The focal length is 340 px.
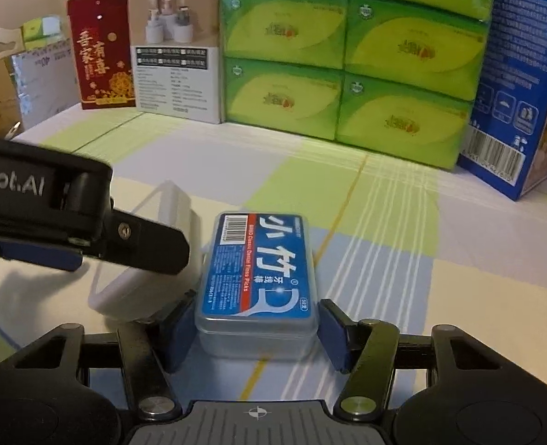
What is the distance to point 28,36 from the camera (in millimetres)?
909

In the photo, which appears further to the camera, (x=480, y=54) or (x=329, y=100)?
(x=329, y=100)

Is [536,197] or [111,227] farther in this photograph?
[536,197]

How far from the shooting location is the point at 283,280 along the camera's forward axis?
157mm

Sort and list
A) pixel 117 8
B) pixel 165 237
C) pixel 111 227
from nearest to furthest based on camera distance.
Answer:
1. pixel 111 227
2. pixel 165 237
3. pixel 117 8

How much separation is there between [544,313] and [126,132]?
435mm

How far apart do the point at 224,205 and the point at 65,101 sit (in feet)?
3.467

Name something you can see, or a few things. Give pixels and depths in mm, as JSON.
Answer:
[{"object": "blue label", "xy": [258, 274], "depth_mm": 160}]

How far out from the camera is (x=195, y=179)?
28.7 cm

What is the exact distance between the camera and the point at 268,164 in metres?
0.310

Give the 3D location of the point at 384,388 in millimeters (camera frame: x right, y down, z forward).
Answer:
(24, 34, 63)

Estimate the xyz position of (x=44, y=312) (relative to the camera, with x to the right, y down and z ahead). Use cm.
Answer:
(-13.4, 5.3, 16.5)

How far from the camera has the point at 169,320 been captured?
106mm

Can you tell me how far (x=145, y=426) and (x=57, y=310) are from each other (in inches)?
6.22

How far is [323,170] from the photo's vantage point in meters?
0.307

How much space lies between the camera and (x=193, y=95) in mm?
373

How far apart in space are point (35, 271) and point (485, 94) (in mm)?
413

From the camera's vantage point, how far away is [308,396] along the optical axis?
14.2 cm
